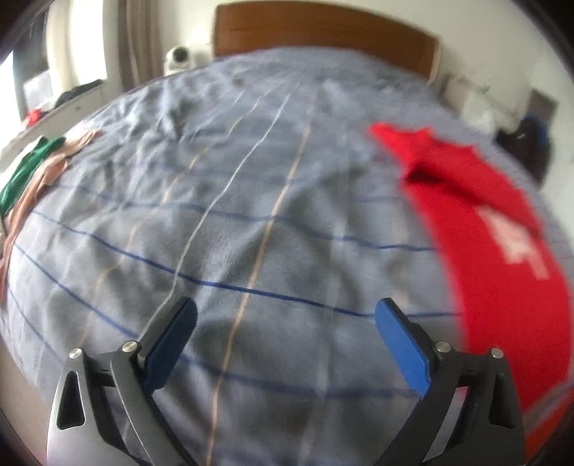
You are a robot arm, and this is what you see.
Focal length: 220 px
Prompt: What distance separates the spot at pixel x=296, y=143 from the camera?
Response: About 23.7 centimetres.

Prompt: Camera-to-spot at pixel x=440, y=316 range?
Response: About 10.8 centimetres.

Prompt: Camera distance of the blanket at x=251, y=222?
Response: About 14.6 centimetres.

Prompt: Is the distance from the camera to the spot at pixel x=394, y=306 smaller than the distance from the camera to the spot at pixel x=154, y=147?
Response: Yes.

